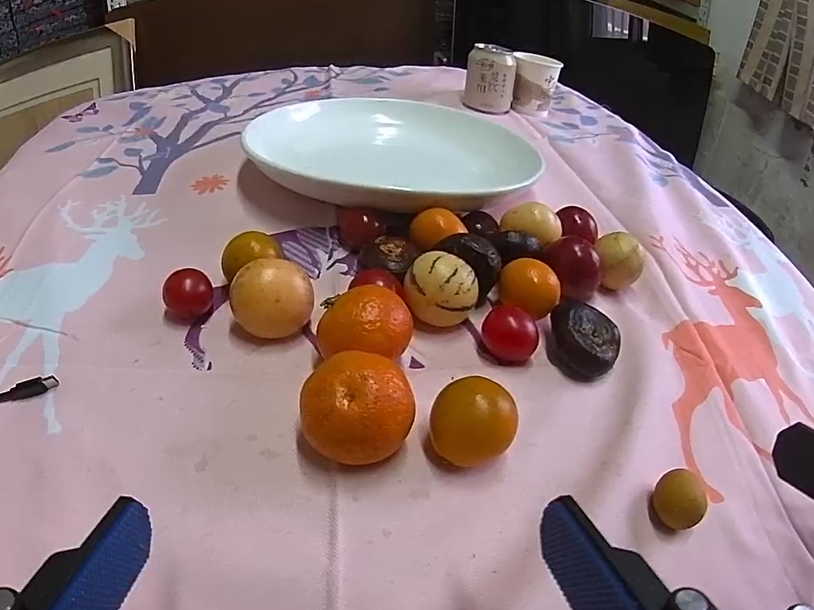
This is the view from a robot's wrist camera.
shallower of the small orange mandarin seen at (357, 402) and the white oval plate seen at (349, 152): The small orange mandarin
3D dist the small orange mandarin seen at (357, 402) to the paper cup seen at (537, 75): 0.575 m
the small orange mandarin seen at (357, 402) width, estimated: 0.045 m
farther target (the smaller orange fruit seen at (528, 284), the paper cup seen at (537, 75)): The paper cup
